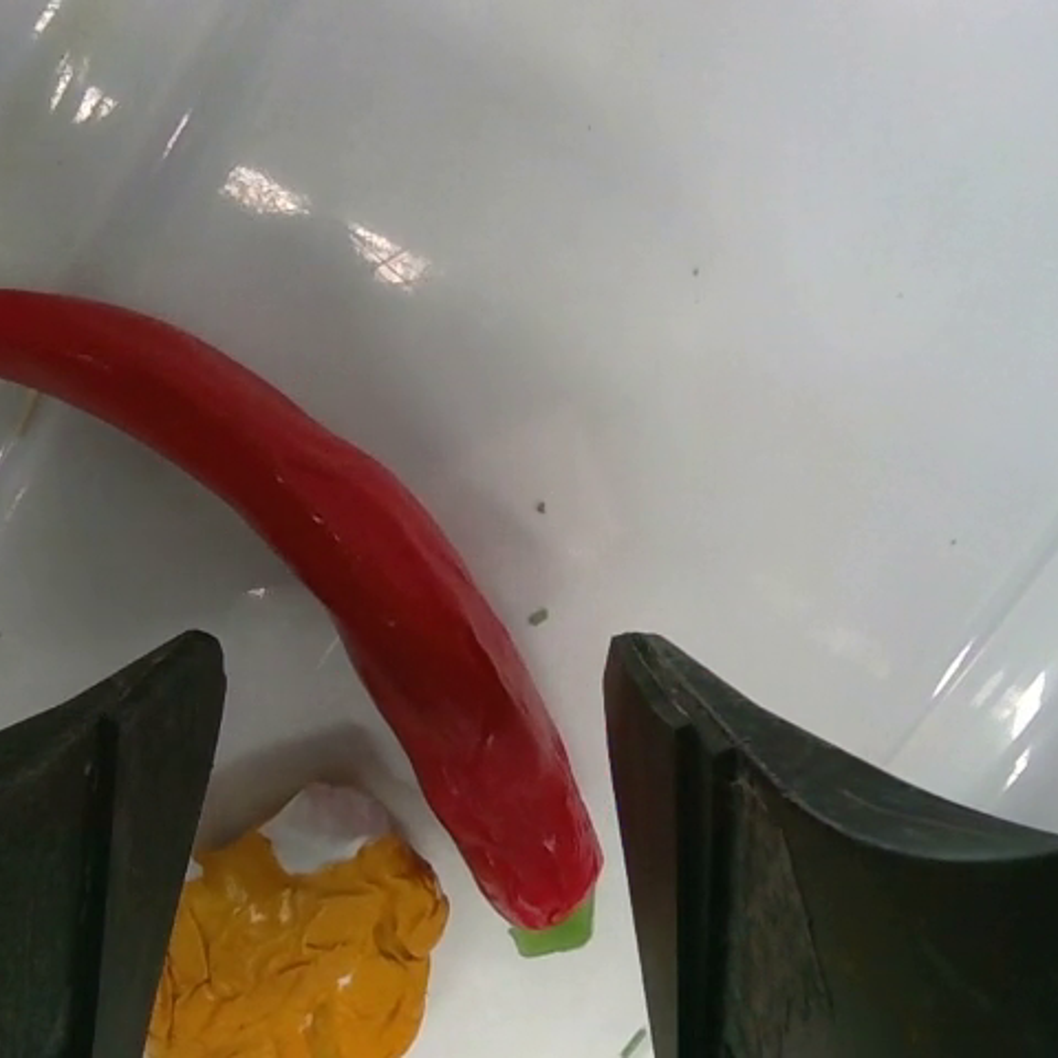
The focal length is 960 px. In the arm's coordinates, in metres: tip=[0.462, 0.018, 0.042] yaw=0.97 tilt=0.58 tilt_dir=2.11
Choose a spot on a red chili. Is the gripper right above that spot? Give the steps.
Red chili: pixel (82, 351)
Going straight down, the gripper lands at: (411, 648)
Gap right in the image ~ -0.043 m
Gap up in the image ~ 0.047 m
Image right, in the arm's axes = (cos(yaw), sin(yaw)) = (cos(0.97), sin(0.97)) = (0.565, 0.825)
Image up, in the arm's axes = (-sin(yaw), cos(yaw)) = (-0.825, 0.565)
Move = gap right * image right + gap up * image up = -0.043 * (0.565, 0.825) + 0.047 * (-0.825, 0.565) = (-0.063, -0.009) m
Target = tip + move = (0.462, 0.018) + (-0.063, -0.009) = (0.399, 0.009) m
Length of the move = sqrt((-0.063)**2 + (-0.009)**2) = 0.064 m
Lined up (within 0.02 m)? 0.064 >= 0.02, so no
